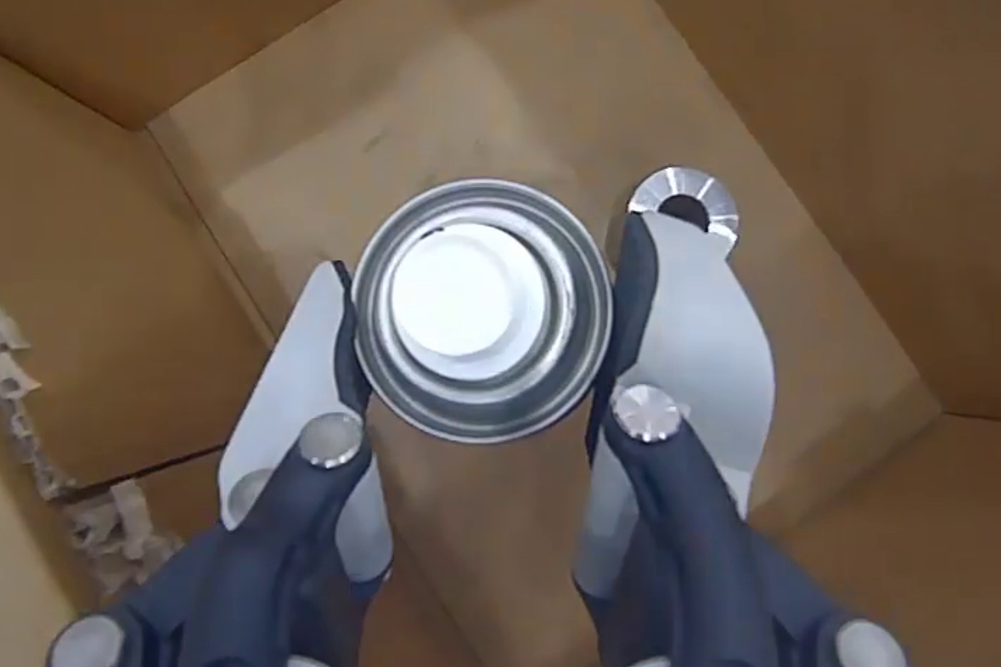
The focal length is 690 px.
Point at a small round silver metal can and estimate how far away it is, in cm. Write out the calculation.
Pixel: (482, 286)
Edges: (482, 179), (482, 442)
Span in the image = 442 - 179 = 263 px
Real span ≈ 3.8 cm
Distance from the camera = focal length · real span / span in the image = 690 · 3.8 / 263 = 10.0 cm
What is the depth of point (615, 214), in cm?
28.1
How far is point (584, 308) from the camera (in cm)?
9.8
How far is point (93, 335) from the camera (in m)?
0.17
